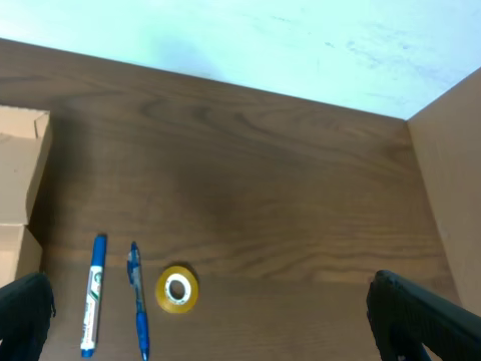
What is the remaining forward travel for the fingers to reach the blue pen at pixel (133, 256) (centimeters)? 27.9 cm
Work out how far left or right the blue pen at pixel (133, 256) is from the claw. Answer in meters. left 0.100 m
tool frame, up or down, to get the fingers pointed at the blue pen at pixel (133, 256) down
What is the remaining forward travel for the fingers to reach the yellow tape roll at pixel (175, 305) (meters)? 0.235 m
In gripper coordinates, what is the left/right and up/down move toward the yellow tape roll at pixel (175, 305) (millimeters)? left 42 mm; down 244 mm
